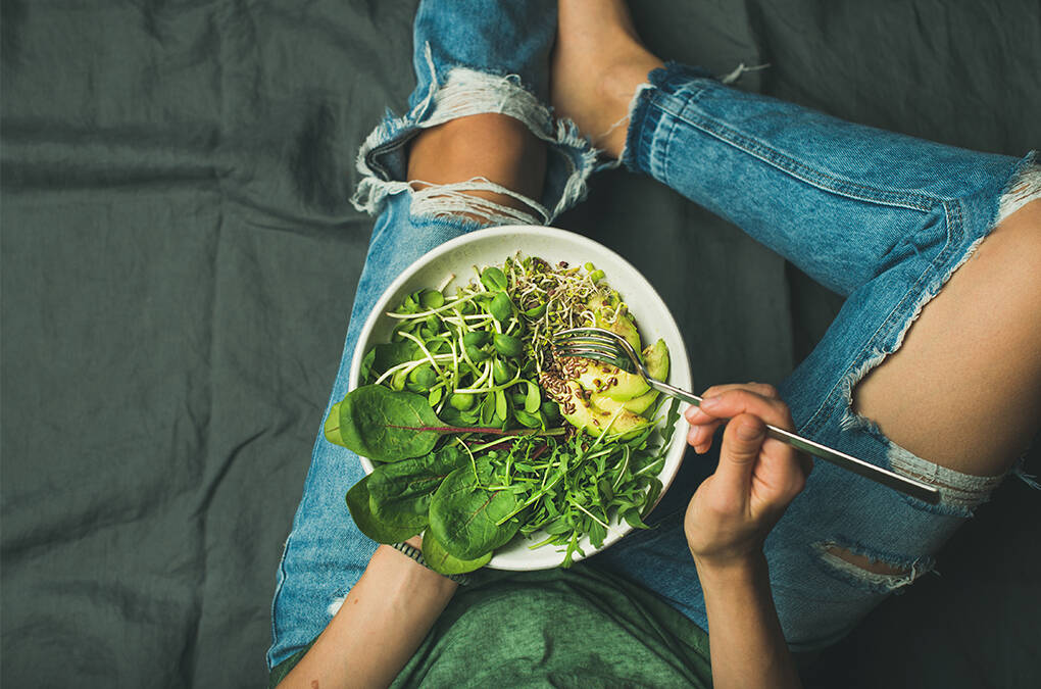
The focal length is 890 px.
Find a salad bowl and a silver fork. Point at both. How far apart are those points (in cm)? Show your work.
Salad bowl: at (552, 251), depth ≈ 49.8 cm
Silver fork: at (634, 365), depth ≈ 46.4 cm
Offset across the image ≈ 7.6 cm
Depth offset = 49.8 − 46.4 = 3.4 cm
Straight-line distance = √(offset across the image² + depth offset²) = √(7.6² + 3.4²) = 8.3 cm
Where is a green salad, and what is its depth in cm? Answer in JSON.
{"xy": [503, 420], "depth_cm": 45.7}
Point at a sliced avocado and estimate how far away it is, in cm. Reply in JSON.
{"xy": [597, 415], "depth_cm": 46.6}
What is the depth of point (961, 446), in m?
0.485
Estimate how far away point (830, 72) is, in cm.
72.6
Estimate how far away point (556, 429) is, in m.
0.470
